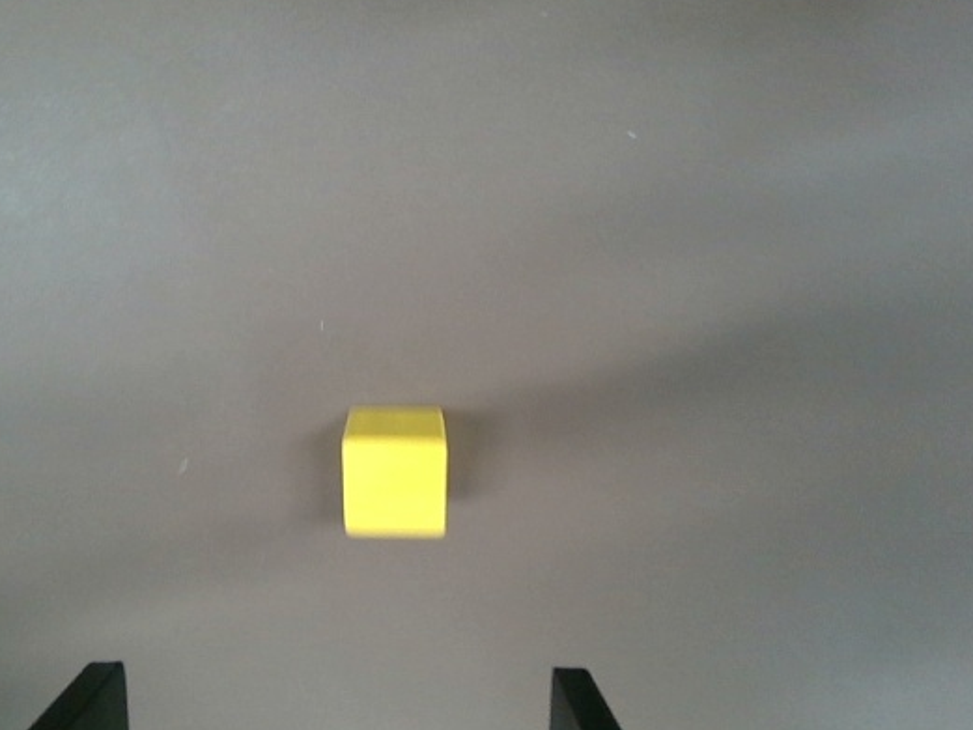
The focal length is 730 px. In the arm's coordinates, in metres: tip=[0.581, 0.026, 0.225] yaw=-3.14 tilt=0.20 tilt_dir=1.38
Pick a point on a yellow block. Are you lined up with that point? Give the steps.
Yellow block: pixel (394, 447)
Going straight down, the gripper lands at: (384, 400)
Gap right in the image ≈ 0.006 m
Gap up in the image ≈ -0.010 m
Image right, in the arm's axes = (cos(yaw), sin(yaw)) = (cos(-3.14), sin(-3.14)) = (-1.000, -0.002)
Image up, in the arm's axes = (-sin(yaw), cos(yaw)) = (0.002, -1.000)
Move = gap right × image right + gap up × image up = 0.006 × (-1.000, -0.002) + (-0.010) × (0.002, -1.000) = (-0.006, 0.010) m
Target = tip + move = (0.581, 0.026) + (-0.006, 0.010) = (0.575, 0.036) m
Length of the move = √((-0.006)² + 0.010²) = 0.012 m
Lined up (within 0.02 m)? 0.012 < 0.02, so yes
